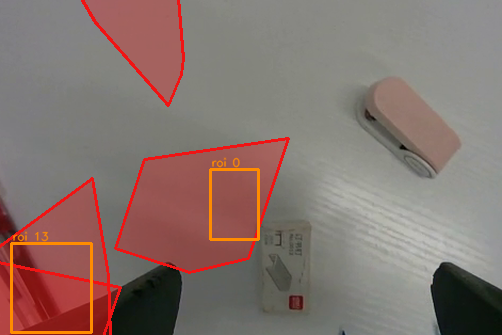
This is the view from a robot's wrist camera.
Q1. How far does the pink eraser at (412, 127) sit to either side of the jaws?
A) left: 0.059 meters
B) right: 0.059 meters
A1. B) right: 0.059 meters

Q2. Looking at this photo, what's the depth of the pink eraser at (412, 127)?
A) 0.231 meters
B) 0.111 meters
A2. A) 0.231 meters

